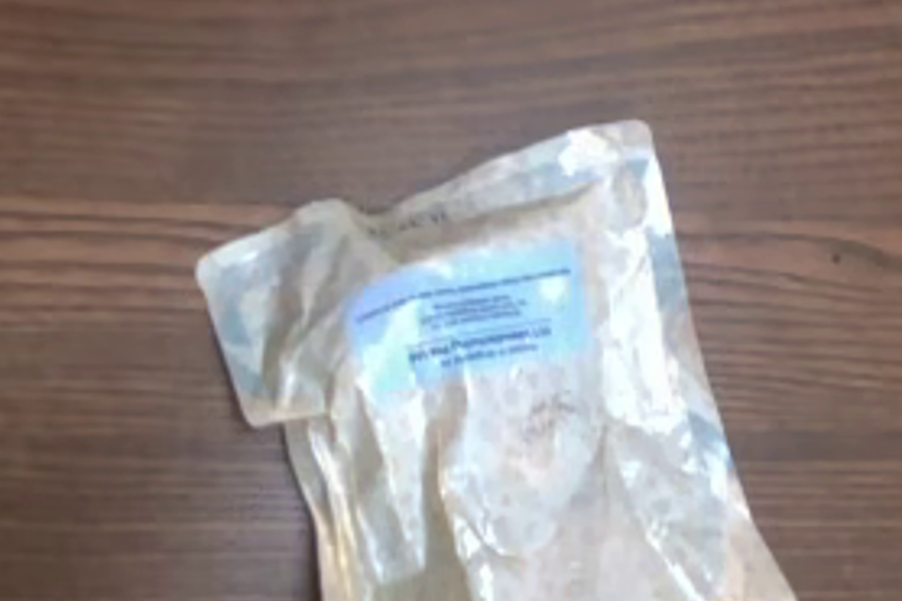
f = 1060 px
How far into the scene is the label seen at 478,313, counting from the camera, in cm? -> 30.7 centimetres
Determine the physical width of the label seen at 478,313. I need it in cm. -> 3.2 centimetres
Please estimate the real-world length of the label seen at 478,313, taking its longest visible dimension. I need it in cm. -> 7.3 centimetres
